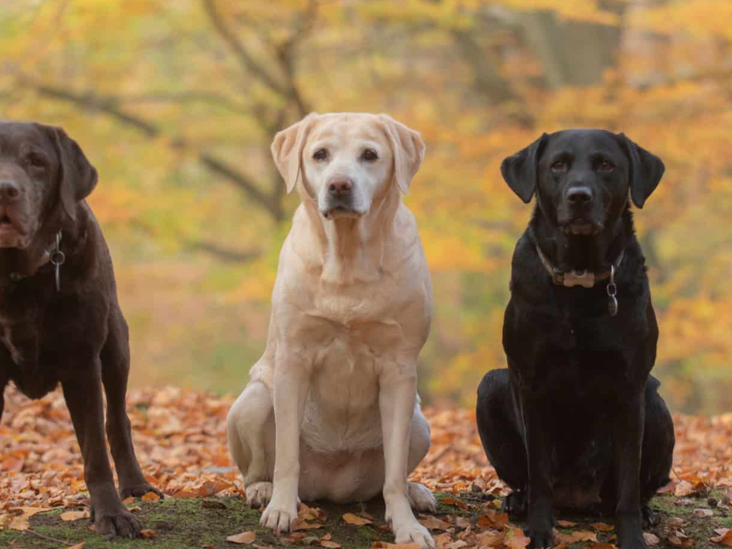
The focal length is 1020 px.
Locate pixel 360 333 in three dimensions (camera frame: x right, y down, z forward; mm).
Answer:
(-24, 244, 4194)

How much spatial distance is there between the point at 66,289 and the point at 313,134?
3.94 feet

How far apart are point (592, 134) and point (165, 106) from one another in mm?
12366

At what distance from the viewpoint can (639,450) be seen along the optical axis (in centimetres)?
422

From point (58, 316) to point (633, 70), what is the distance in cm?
1057

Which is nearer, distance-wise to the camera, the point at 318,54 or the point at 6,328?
the point at 6,328

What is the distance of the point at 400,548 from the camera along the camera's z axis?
4012mm

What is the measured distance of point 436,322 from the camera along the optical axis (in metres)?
16.6

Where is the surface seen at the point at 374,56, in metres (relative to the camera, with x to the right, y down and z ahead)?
(0.13, -3.40, 15.92)

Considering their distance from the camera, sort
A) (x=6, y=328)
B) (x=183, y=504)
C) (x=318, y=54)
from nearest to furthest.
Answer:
(x=6, y=328), (x=183, y=504), (x=318, y=54)

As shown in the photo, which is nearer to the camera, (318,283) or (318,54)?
(318,283)

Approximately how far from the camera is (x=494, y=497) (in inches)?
201

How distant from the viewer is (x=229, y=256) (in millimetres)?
15527

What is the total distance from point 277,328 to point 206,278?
1067 centimetres

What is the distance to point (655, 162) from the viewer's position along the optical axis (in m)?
4.35

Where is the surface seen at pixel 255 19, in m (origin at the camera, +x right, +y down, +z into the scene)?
(-1.53, -3.53, 14.04)

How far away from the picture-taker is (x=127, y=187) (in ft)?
47.4

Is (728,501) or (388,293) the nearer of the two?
(388,293)

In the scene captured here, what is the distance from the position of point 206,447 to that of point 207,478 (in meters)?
1.49

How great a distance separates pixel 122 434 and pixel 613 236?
2.34 metres

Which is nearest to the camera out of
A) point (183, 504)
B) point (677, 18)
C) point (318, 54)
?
point (183, 504)

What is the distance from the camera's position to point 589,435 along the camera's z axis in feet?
14.5

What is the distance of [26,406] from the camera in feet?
23.9
